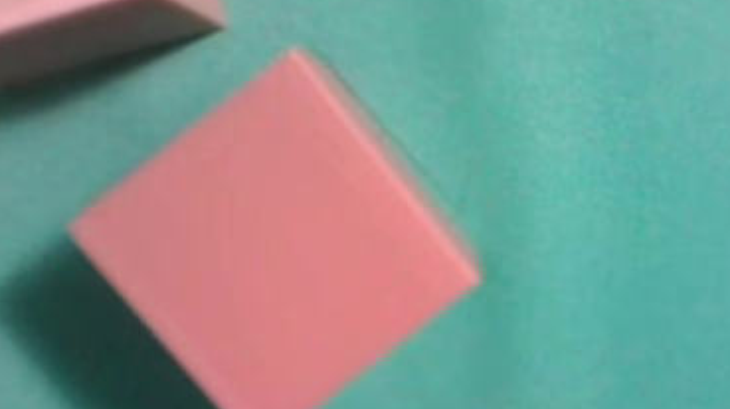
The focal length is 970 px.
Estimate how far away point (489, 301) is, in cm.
13.2
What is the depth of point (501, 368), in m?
0.133
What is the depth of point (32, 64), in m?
0.114
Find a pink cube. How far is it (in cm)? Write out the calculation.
Position in the image: (275, 244)
Edges: (185, 132), (366, 367)
Apparent size = √((366 − 185)² + (367 − 132)²) = 297 px
Physical size ≈ 3.0 cm
Distance = focal length × physical size ÷ apparent size = 970 × 3.0 ÷ 297 = 9.8 cm
